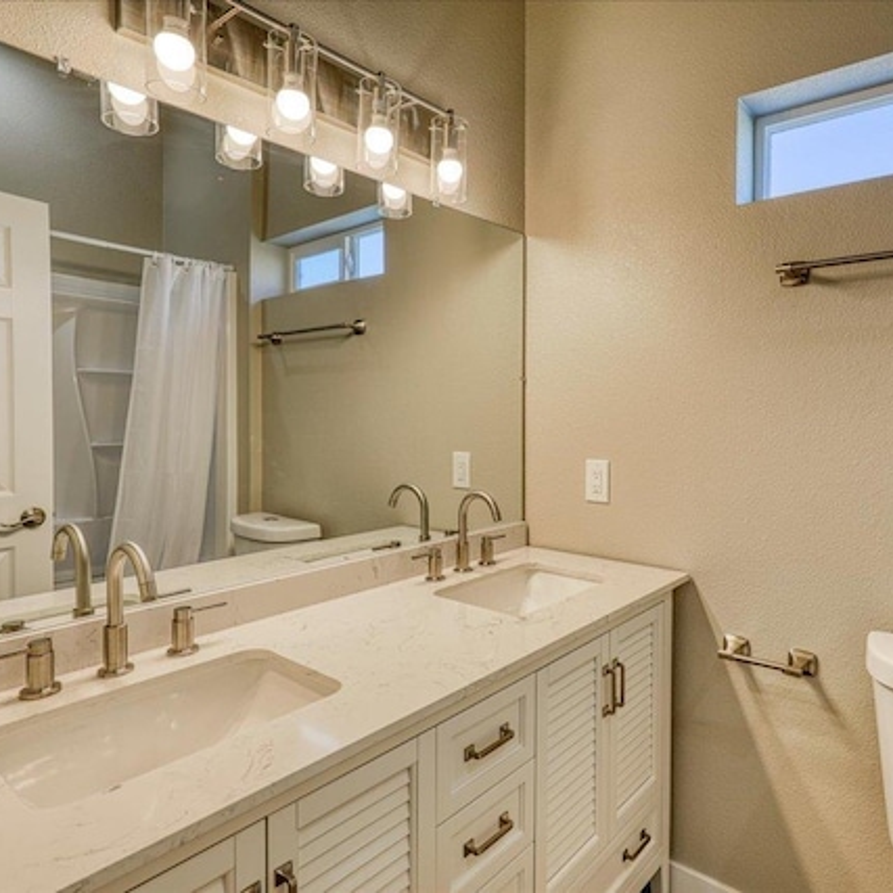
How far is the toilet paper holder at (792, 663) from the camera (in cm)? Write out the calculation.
Endpoints: (721, 644), (819, 668)
Real span ≈ 24.5 cm
Apparent span = √((819 − 721)² + (668 − 644)²) = 101 px
Focal length ≈ 660 px
Depth = focal length × real span ÷ apparent span = 660 × 24.5 ÷ 101 = 160.1 cm
